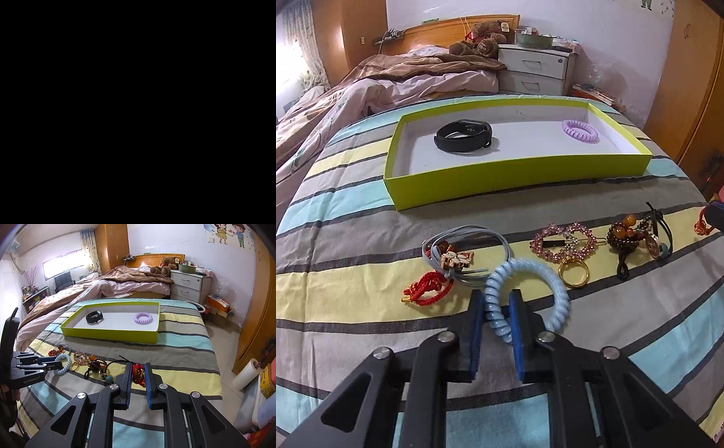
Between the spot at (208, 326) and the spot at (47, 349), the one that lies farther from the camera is the spot at (208, 326).
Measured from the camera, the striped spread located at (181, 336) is 0.23 metres away.
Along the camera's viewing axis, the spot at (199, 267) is 0.90 metres out.
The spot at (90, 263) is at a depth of 2.09 metres.
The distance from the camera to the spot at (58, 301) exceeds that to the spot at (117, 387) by 0.63 metres.
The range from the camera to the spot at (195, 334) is 0.23 metres.
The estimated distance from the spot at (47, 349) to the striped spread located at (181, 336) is 0.38 metres.
